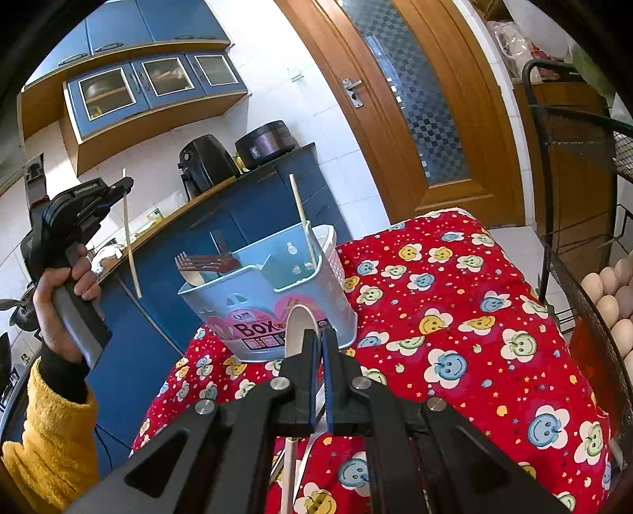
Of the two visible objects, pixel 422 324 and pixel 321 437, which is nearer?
pixel 321 437

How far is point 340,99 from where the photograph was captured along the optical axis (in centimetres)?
105.6

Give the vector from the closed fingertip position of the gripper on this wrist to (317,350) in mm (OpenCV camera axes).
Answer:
(-1, -2, -23)

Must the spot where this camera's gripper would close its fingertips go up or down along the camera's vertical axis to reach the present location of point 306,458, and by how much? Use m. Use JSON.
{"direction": "down", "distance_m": 0.125}

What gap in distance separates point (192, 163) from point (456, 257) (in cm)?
111.0

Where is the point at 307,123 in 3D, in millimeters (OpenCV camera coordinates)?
(-58, -905, 1247)

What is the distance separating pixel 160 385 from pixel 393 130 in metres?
1.487

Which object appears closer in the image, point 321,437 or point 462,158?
point 321,437

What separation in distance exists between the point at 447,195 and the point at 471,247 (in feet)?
3.566

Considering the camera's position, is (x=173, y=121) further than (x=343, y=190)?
No

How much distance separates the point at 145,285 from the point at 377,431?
2.394 ft

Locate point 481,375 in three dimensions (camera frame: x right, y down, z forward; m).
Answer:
(0.137, 0.084, 0.156)

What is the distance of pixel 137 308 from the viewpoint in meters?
0.547

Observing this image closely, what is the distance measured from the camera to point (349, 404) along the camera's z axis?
0.071 m

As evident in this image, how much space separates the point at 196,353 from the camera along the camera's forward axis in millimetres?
412

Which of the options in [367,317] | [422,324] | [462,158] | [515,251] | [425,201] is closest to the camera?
[422,324]

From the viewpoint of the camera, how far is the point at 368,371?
0.712 ft

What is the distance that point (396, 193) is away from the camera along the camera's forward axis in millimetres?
1291

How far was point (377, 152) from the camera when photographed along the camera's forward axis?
118.4 centimetres

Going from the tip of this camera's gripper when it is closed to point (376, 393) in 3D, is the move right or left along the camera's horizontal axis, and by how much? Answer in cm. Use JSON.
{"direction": "right", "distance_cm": 1.8}

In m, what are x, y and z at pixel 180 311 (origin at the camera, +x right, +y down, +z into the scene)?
(-0.426, 0.114, 0.663)

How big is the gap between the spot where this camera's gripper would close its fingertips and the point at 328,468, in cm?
12.7

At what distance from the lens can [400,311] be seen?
281 millimetres

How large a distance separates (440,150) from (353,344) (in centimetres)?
121.7

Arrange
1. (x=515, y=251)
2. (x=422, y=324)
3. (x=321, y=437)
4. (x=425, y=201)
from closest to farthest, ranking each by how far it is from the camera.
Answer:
(x=321, y=437) < (x=422, y=324) < (x=515, y=251) < (x=425, y=201)

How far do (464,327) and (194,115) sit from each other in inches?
62.95

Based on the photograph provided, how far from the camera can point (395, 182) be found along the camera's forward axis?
125.6 cm
